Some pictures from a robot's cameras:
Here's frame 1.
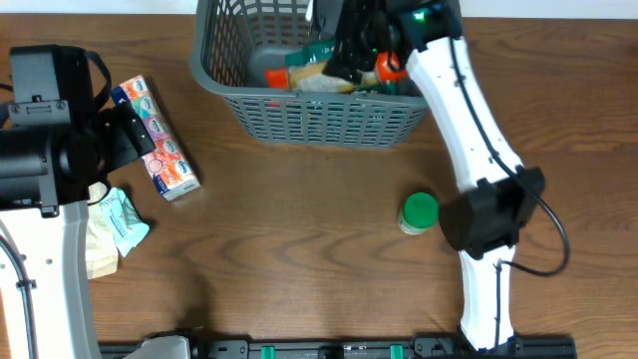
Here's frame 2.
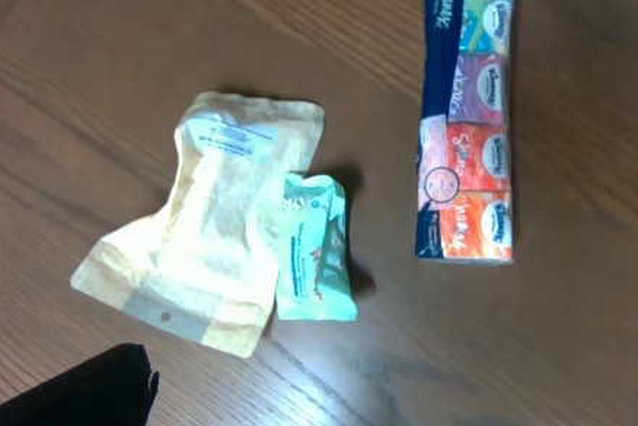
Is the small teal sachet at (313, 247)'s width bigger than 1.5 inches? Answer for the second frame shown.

Yes

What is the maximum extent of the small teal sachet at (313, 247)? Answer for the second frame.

4.8 inches

